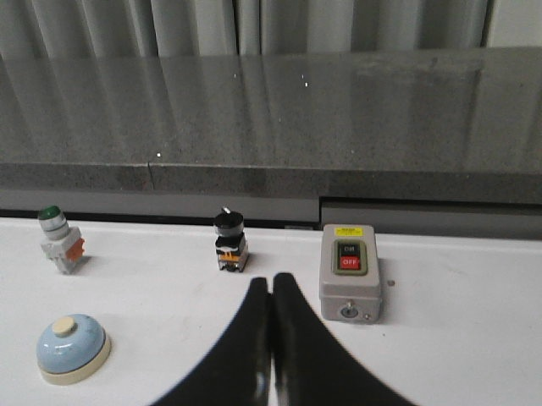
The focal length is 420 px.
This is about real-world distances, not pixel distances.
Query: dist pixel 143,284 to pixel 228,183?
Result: 6.3 inches
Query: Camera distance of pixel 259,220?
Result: 22.7 inches
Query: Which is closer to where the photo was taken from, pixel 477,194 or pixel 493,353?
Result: pixel 493,353
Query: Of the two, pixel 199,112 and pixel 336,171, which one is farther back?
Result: pixel 199,112
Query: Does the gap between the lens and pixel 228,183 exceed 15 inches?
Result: yep
